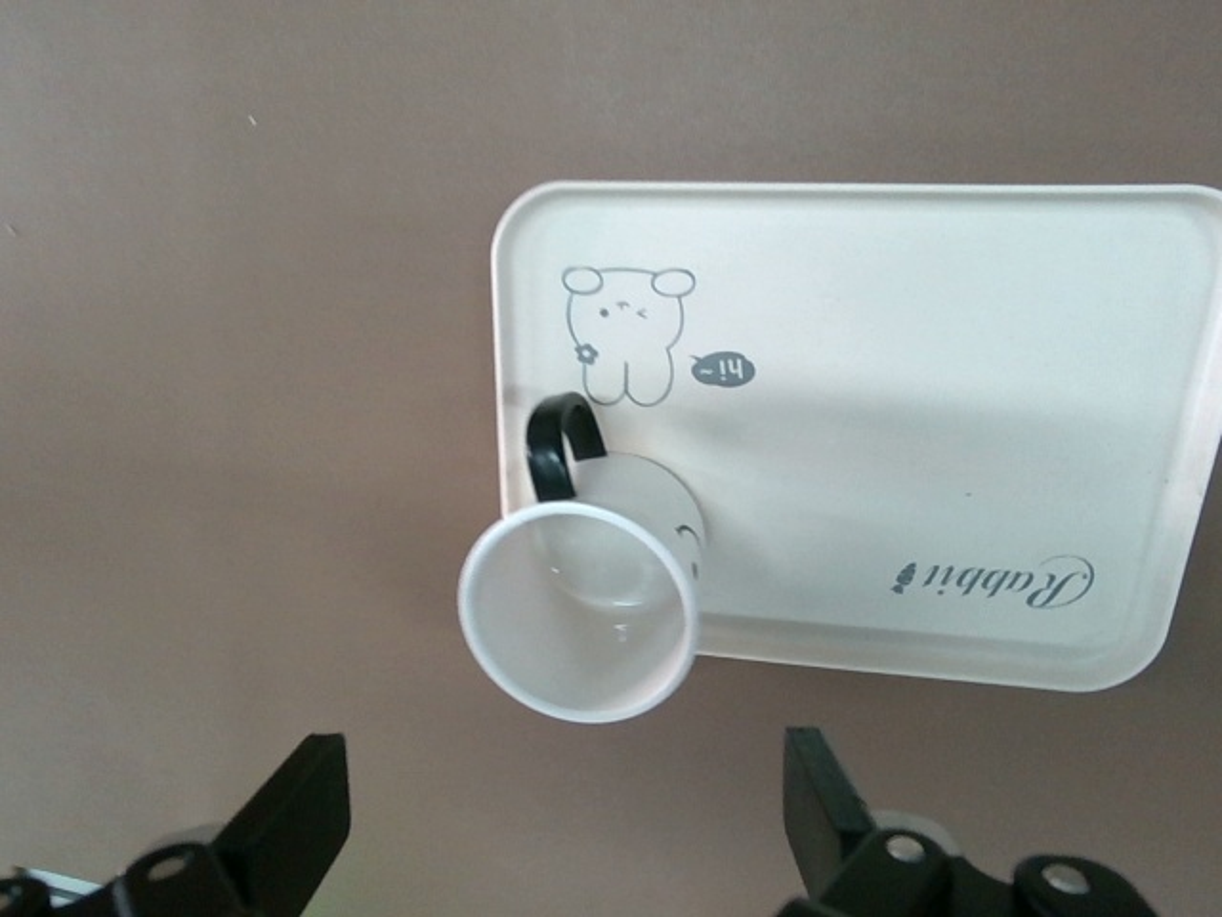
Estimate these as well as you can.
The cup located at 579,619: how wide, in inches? The cup located at 579,619 is roughly 3.3 in across.
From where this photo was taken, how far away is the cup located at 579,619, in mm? The range from the camera to the cup located at 579,619 is 361 mm.
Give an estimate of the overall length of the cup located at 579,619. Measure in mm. Judging from the image, the cup located at 579,619 is about 121 mm long.
